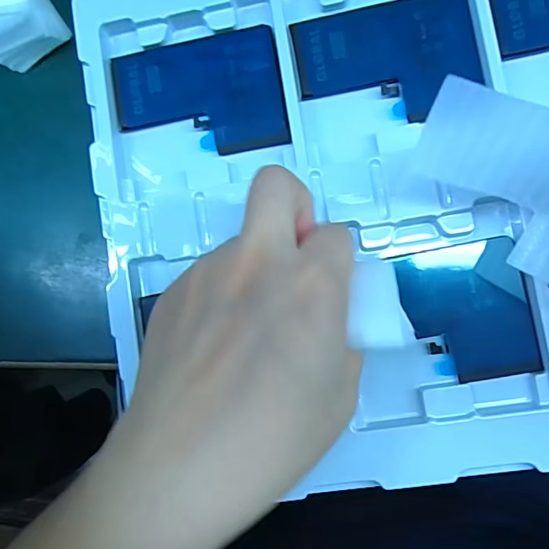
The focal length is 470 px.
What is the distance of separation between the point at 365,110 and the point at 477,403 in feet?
0.513

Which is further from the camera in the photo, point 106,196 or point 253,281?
point 106,196

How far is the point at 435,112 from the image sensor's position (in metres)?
0.183

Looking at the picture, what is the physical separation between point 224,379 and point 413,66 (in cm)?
18.6

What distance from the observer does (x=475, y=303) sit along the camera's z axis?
0.744 ft

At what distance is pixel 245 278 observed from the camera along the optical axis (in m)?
0.168

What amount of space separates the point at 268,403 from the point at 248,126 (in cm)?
15.7

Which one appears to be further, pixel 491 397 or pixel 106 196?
pixel 106 196

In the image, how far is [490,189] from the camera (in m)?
0.198

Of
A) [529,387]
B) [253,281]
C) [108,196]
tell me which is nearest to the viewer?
[253,281]

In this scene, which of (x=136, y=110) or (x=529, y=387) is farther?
(x=136, y=110)

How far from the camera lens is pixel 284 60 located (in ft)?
0.797

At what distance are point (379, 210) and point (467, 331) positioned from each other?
7.3 cm

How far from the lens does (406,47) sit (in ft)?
0.785

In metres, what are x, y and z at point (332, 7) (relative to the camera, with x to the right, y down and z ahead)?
(0.031, -0.142, 0.249)

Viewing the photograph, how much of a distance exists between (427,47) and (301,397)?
19.1 centimetres

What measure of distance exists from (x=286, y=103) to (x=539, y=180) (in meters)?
0.124

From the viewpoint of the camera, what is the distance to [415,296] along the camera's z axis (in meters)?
0.230

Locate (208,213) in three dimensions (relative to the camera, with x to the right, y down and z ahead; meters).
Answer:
(-0.034, -0.031, 0.241)

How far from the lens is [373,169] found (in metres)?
0.233

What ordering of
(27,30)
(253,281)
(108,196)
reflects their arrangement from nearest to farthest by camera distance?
(253,281), (108,196), (27,30)

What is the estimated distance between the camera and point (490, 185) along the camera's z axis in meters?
0.197

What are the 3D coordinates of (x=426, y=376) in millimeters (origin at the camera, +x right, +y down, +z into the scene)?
(74, 50, 231)
